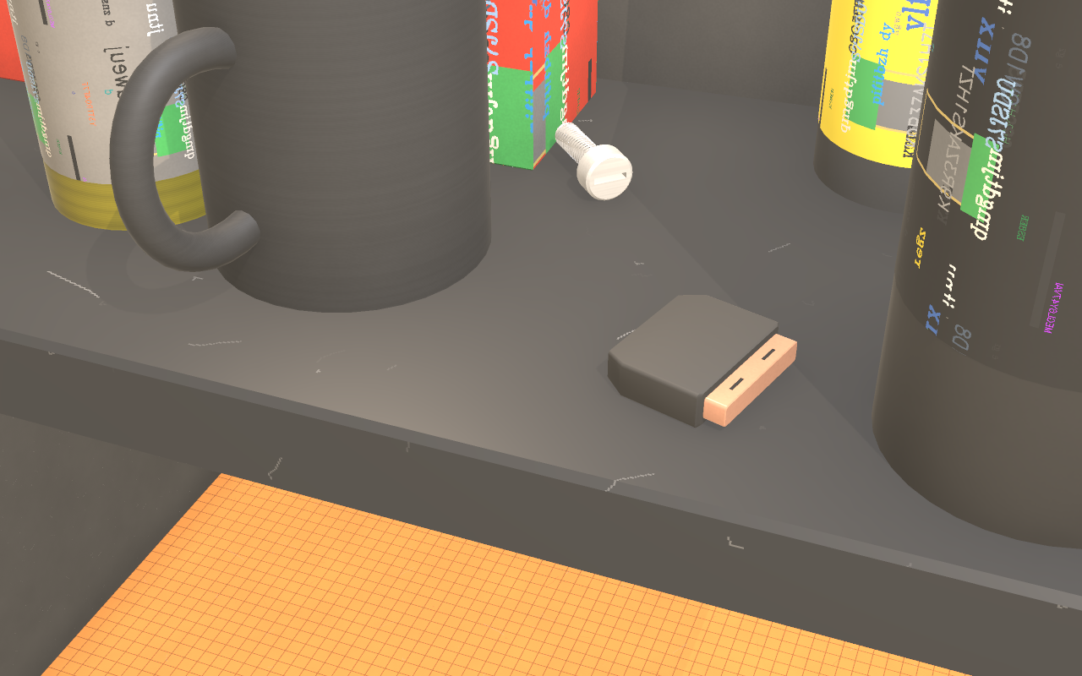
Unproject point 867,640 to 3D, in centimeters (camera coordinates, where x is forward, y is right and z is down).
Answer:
(31.2, 7.2, 6.6)

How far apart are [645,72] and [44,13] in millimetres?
201

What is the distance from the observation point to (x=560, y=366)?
0.352 metres

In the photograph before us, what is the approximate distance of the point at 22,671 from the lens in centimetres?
120.1

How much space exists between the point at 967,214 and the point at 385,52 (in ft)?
0.462

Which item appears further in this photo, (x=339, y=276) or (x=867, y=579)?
(x=339, y=276)

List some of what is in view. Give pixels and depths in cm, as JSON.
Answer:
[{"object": "bolt", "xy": [595, 163], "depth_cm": 41.3}]

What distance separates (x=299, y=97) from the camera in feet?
1.108

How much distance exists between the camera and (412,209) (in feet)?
1.187

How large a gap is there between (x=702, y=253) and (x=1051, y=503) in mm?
133

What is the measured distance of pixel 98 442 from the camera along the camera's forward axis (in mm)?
1236

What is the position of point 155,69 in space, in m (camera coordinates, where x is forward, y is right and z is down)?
(0.320, -0.087, -0.060)

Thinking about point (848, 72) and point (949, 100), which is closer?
point (949, 100)

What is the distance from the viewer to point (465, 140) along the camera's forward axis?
0.366 meters

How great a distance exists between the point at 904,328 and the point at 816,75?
0.608 feet

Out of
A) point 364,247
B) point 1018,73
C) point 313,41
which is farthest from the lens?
point 364,247

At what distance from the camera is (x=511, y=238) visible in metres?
0.404

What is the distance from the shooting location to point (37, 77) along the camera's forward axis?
1.274ft
